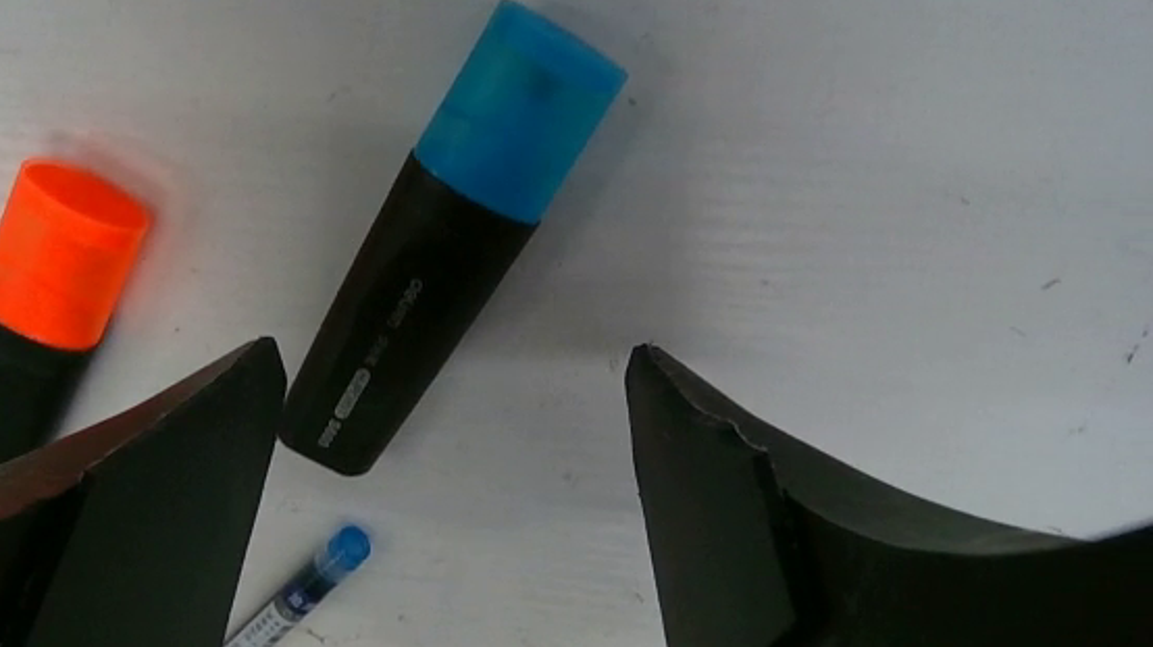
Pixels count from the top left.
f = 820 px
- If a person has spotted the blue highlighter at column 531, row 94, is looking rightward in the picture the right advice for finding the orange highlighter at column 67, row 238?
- no
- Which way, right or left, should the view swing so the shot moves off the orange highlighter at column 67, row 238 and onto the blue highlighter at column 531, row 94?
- right
